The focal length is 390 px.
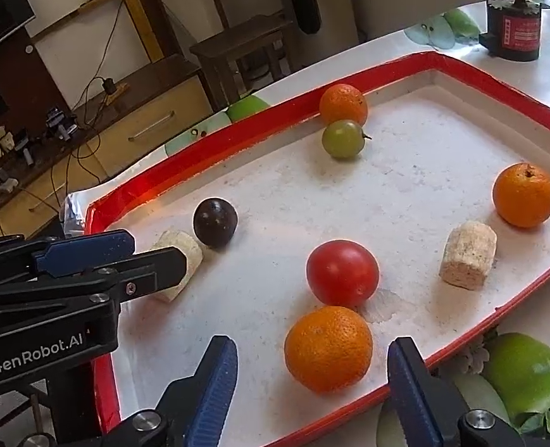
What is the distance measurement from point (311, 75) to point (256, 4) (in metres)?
1.938

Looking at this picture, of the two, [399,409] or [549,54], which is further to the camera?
[549,54]

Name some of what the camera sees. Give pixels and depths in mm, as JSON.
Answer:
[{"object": "tray", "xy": [416, 200], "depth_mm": 214}]

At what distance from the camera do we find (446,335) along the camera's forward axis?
15.4 centimetres

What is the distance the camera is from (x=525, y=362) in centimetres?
13.9

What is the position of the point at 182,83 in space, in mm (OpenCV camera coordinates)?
(-421, -628, 1638)

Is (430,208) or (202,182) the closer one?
(430,208)

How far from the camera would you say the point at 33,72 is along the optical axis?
1.565 m

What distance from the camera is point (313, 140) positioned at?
28.1 centimetres

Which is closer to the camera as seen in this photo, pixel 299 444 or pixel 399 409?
pixel 399 409

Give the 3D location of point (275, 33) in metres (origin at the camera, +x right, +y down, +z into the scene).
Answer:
(-0.013, -0.754, 1.417)

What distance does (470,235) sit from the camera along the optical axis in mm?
160

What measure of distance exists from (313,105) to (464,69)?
0.403 feet

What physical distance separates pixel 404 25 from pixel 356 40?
296mm

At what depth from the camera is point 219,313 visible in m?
0.196

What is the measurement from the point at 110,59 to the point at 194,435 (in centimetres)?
211.5

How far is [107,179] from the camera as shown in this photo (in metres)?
1.666

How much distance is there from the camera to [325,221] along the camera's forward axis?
0.221 m
